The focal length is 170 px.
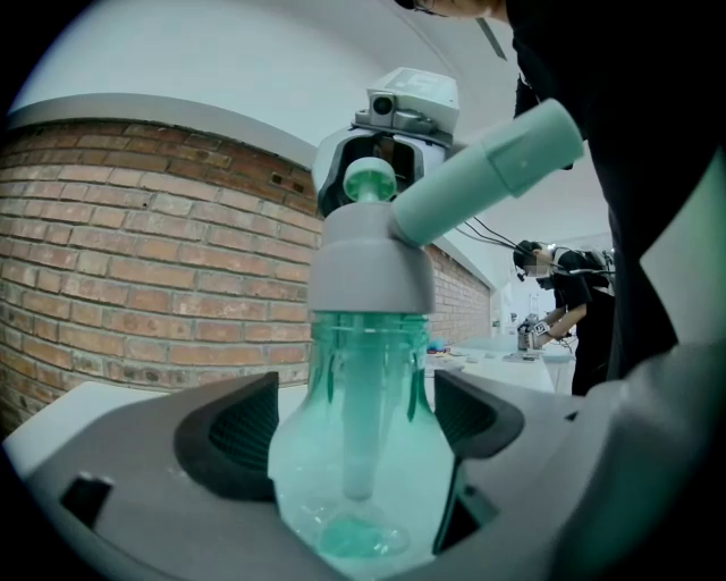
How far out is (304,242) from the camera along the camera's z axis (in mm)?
513

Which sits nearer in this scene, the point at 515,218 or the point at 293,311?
the point at 293,311

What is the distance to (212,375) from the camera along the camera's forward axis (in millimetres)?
312

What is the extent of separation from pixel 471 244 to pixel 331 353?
1.680 meters

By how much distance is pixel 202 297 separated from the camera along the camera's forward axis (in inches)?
12.63

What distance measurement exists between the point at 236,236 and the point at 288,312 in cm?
25.2

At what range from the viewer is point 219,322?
342mm

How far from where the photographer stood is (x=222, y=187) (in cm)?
35.2

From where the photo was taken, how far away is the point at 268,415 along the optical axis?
0.063m

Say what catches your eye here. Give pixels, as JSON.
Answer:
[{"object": "spray bottle", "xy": [364, 465]}]

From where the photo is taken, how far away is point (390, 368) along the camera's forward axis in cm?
6.0

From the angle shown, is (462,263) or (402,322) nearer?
(402,322)

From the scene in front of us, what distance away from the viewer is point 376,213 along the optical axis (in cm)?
6.4

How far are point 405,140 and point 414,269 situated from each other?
0.477ft

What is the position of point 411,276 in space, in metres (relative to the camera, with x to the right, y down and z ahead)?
(0.019, -0.006, 0.063)

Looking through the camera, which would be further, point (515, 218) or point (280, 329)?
point (515, 218)

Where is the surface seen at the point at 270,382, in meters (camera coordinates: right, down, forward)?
(-0.041, 0.042, 0.068)

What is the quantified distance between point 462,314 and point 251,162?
67.52 inches
